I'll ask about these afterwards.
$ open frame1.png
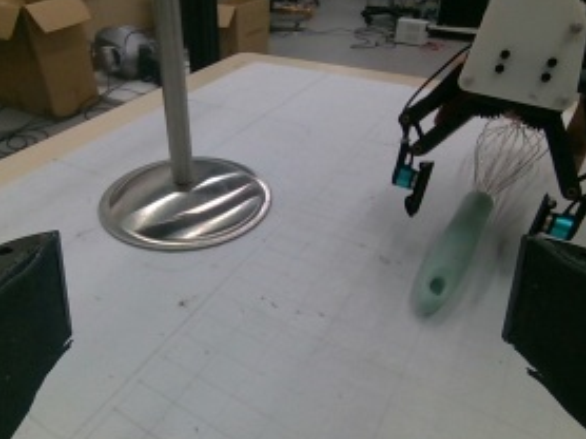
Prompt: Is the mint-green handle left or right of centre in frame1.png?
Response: right

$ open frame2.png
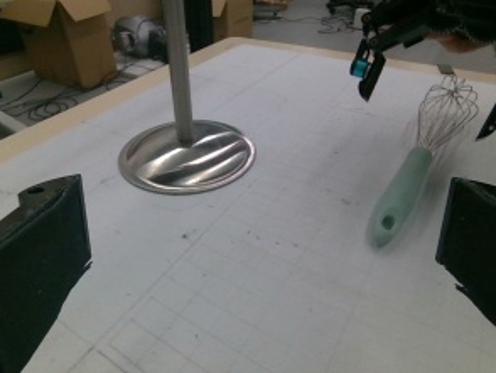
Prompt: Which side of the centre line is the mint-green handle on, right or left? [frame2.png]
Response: right

